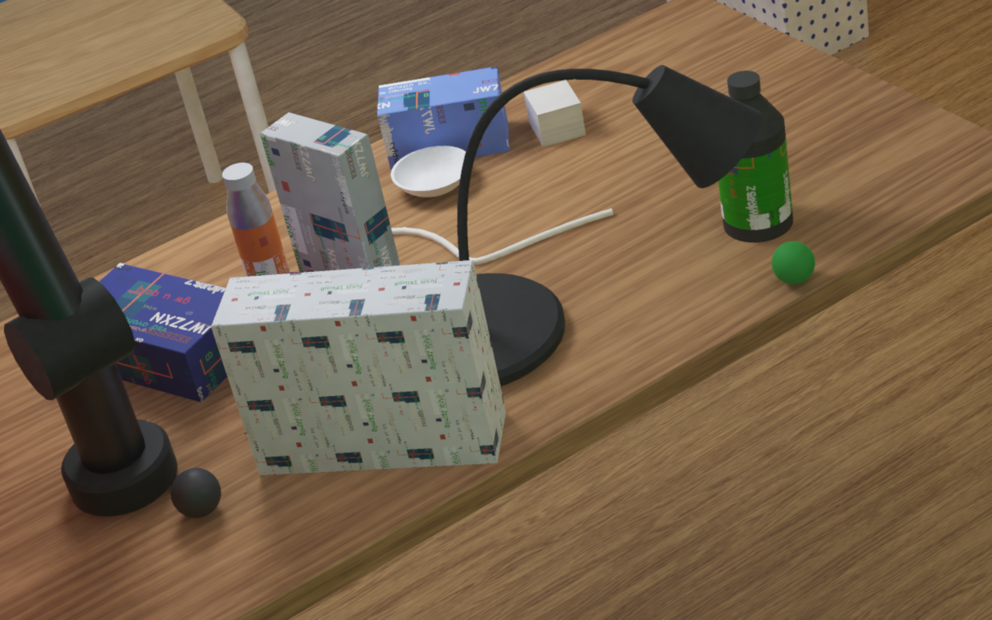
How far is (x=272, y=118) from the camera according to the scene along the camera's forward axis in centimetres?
352.0

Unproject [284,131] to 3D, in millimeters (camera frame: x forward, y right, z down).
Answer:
(1693, -195, -164)

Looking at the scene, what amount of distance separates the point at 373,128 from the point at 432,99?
1489 millimetres

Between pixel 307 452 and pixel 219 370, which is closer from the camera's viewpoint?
pixel 307 452

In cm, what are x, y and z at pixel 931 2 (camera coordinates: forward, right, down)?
(344.7, 81.5, -57.6)

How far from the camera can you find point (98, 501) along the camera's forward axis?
1587 millimetres

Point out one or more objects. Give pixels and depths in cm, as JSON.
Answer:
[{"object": "box", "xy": [441, 113], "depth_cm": 194.5}]

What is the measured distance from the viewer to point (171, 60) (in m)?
2.777

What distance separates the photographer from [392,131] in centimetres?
195.7

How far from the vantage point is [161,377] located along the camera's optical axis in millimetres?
1720

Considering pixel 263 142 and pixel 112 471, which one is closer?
pixel 112 471

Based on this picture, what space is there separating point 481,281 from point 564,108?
28.2 centimetres

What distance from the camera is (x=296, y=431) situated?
1.574 m

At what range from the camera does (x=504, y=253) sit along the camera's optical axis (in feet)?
5.956

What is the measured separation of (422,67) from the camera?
3.582 m

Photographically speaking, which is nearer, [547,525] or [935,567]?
[935,567]

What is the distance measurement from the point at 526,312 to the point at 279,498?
0.968 feet

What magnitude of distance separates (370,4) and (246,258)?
6.933 feet
